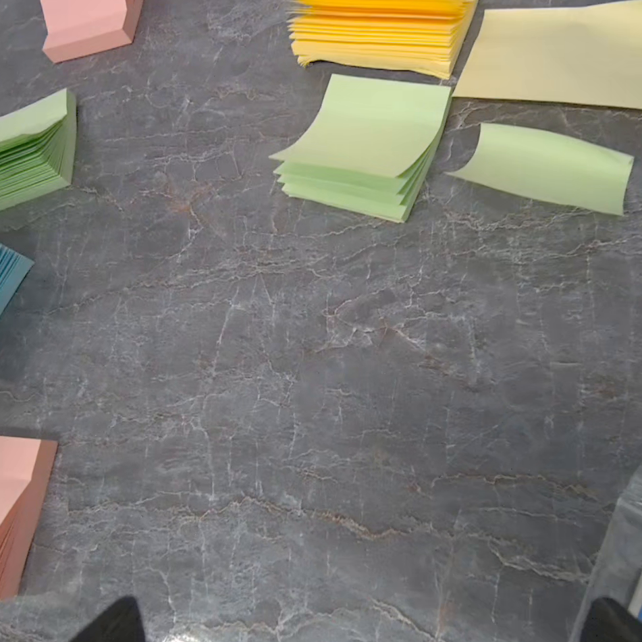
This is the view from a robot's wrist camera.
The scene depth at the yellow page located at (570, 54) is 24.9 cm.
The width across the curled green page located at (543, 169) works out to 3.5 cm.
The overall length of the curled green page located at (543, 169) works out to 7.7 cm.
